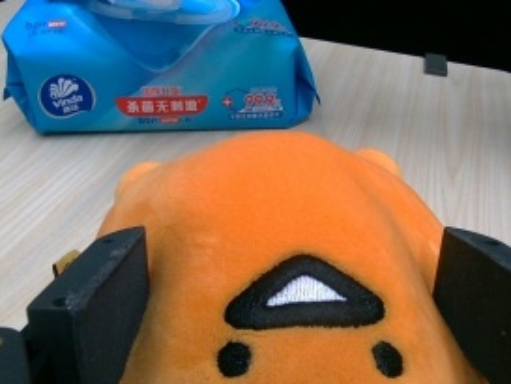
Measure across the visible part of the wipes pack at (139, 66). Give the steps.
Real span ≈ 19.5 cm
Endpoints: (8, 66), (307, 66)
Apparent span = 307 - 8 = 299 px
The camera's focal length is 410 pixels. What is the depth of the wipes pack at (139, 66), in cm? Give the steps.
Depth = focal length · real span / apparent span = 410 · 19.5 / 299 = 26.7 cm
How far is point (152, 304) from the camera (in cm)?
8.5
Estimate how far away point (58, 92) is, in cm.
26.3
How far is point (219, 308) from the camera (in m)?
0.080
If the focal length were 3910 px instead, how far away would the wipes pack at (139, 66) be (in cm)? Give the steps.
Depth = focal length · real span / apparent span = 3910 · 19.5 / 299 = 255.0 cm
